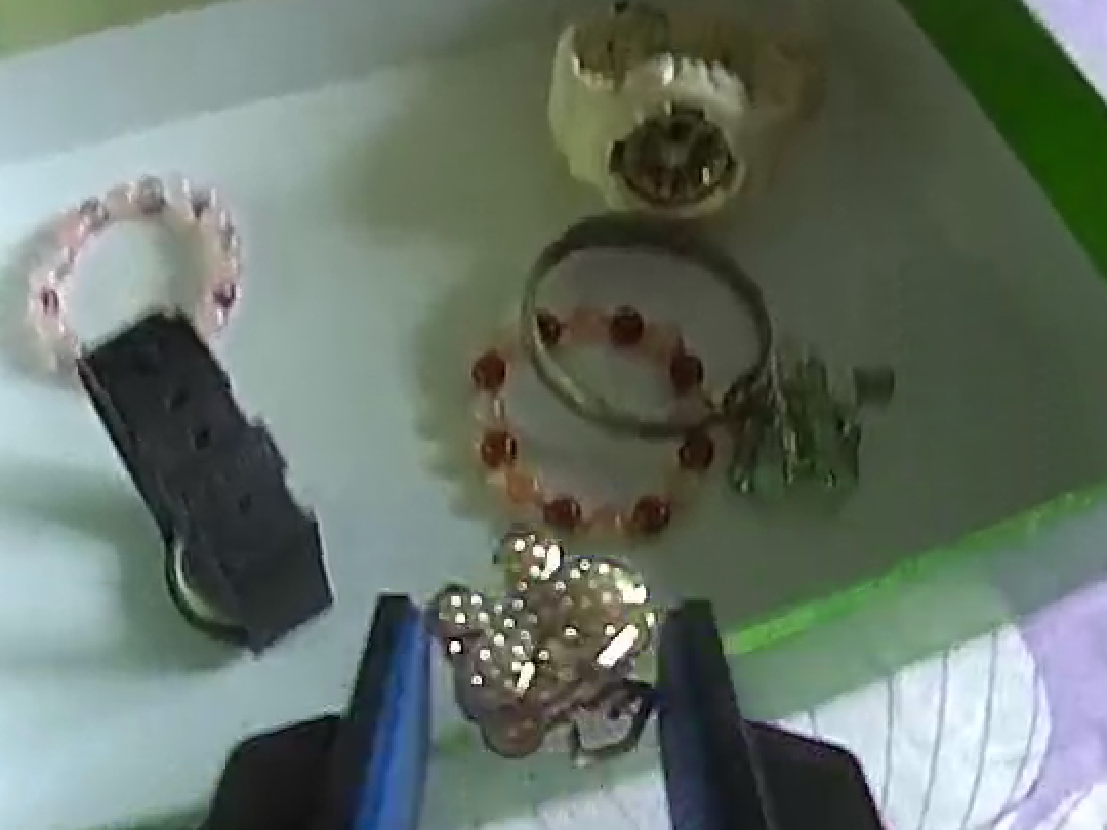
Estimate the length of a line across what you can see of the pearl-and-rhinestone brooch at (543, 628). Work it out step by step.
Real size ≈ 2.2 cm
Endpoints: (543, 531), (543, 751)
Size in the image = 751 - 531 = 220 px
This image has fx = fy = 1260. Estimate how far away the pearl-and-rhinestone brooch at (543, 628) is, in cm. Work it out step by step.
Distance from the camera = focal length × real size / size in the image = 1260 × 2.2 / 220 = 12.6 cm
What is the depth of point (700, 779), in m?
0.09
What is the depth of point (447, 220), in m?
0.32
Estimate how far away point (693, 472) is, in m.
0.28
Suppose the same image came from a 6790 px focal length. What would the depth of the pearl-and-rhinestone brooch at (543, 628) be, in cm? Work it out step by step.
Distance from the camera = focal length × real size / size in the image = 6790 × 2.2 / 220 = 67.9 cm
